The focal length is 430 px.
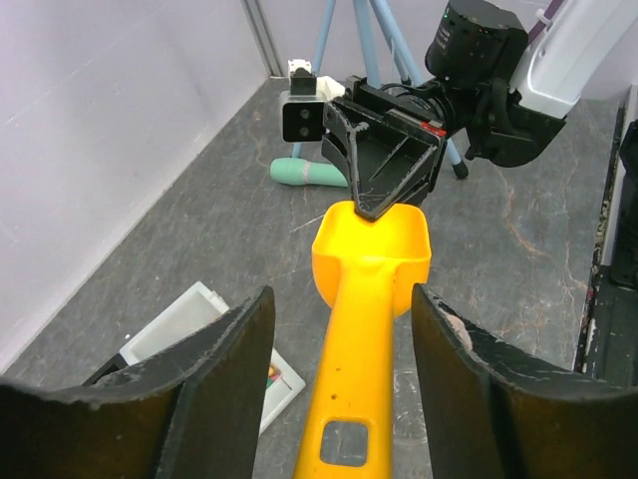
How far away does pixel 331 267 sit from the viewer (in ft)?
0.654

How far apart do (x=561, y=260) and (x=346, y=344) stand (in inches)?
18.89

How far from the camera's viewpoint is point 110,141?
2.404 ft

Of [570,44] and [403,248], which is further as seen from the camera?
[570,44]

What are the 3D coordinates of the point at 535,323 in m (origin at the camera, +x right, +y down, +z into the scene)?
(0.250, 0.097, 0.479)

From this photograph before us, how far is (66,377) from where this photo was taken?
604mm

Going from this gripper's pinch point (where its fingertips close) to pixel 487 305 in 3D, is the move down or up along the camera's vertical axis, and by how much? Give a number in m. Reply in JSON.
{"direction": "down", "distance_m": 0.061}

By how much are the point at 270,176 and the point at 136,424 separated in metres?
0.728

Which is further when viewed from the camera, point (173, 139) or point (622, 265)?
point (173, 139)

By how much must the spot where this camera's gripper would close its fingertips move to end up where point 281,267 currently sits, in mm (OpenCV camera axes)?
(-61, 22, 480)

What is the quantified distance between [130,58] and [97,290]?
383 mm

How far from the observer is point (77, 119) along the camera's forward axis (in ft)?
2.238

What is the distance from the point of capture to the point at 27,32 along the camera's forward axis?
0.603m

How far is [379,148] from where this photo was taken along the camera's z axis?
12.89 inches

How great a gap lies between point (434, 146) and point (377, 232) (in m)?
0.096

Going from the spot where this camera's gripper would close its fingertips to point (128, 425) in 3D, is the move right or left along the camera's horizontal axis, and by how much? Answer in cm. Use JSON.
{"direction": "left", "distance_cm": 3.0}

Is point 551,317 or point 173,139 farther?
point 173,139

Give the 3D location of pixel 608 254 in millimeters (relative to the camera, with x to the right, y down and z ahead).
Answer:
(357, 19, 506)

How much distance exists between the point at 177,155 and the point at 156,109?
9.4 centimetres

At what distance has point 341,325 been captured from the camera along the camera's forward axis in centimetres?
14.9

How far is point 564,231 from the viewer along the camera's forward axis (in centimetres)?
54.4

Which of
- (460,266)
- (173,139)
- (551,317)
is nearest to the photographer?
(551,317)

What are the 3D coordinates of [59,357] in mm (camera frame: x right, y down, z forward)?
(-366, 167, 629)

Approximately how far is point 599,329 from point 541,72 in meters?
0.293

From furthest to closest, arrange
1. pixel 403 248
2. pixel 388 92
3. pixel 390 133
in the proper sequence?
pixel 388 92 > pixel 390 133 > pixel 403 248

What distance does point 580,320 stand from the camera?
46.7 centimetres

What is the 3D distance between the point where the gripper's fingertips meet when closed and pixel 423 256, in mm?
73
